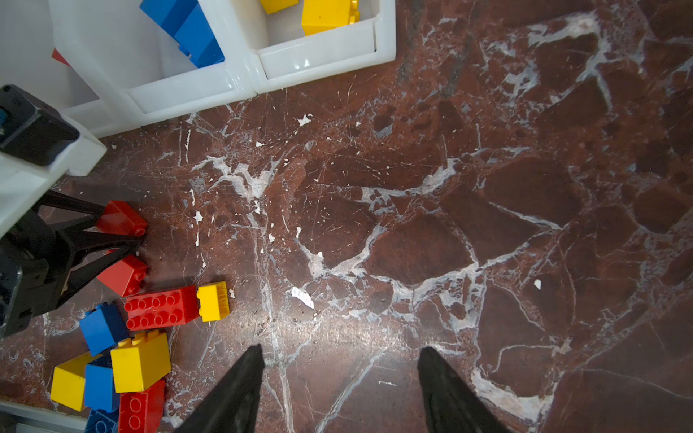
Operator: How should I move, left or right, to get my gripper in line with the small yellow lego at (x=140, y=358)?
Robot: Left for the small yellow lego at (x=140, y=358).
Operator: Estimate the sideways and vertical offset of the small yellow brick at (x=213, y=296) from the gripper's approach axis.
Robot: Go 11.7 centimetres to the left and 8.1 centimetres down.
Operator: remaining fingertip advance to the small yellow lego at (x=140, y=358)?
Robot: The small yellow lego at (x=140, y=358): 8.9 centimetres.
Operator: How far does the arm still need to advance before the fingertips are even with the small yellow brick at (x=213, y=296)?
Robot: About 11.6 centimetres.
